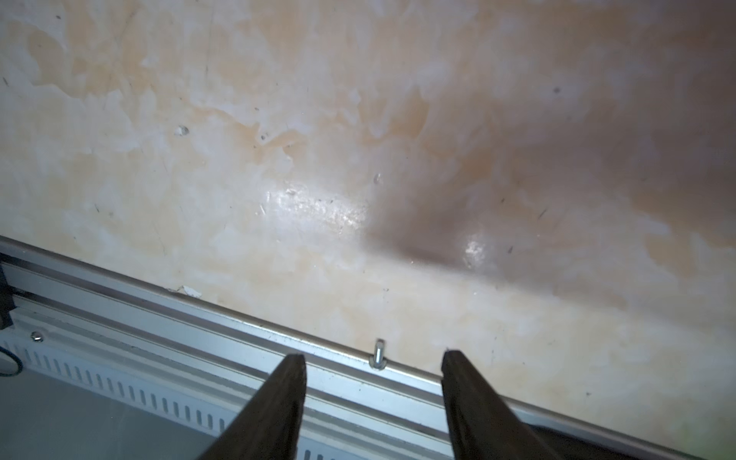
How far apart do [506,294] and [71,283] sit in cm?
31.5

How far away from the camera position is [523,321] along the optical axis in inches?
5.72

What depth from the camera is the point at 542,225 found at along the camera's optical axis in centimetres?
12.7

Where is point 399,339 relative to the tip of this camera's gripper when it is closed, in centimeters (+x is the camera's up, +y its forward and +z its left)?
(-1.6, 6.9, -1.8)

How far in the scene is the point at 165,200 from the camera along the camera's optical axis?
16.1cm

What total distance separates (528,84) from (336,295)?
0.140 meters

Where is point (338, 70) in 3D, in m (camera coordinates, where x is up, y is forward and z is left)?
(0.068, 0.121, 0.014)

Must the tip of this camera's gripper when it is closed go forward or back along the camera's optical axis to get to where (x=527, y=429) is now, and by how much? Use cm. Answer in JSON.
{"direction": "back", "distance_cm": 3.2}

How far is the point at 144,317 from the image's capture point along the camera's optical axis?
0.646ft

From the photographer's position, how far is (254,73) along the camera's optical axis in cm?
12.8

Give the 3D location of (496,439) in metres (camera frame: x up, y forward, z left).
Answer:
(-0.049, 0.064, -0.032)

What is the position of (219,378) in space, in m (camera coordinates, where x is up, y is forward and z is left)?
(-0.110, 0.201, 0.117)

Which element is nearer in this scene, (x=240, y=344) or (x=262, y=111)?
(x=262, y=111)

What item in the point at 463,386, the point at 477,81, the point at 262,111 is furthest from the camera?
the point at 262,111

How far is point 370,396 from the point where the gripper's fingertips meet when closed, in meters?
0.104

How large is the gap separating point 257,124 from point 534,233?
151 mm

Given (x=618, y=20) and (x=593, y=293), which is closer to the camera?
(x=618, y=20)

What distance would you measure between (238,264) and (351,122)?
11.2cm

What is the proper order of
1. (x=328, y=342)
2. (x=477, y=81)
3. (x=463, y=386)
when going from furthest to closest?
1. (x=328, y=342)
2. (x=477, y=81)
3. (x=463, y=386)

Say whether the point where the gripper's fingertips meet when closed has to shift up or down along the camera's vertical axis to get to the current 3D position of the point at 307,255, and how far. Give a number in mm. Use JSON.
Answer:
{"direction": "up", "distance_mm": 35}

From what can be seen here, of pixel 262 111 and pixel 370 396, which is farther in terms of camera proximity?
pixel 370 396

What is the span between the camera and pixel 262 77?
0.128m

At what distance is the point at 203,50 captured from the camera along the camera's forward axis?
0.128 meters

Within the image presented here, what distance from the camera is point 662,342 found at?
135 millimetres

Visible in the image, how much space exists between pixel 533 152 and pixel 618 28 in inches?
1.92

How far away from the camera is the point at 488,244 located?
13.5cm

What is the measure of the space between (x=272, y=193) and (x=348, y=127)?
56mm
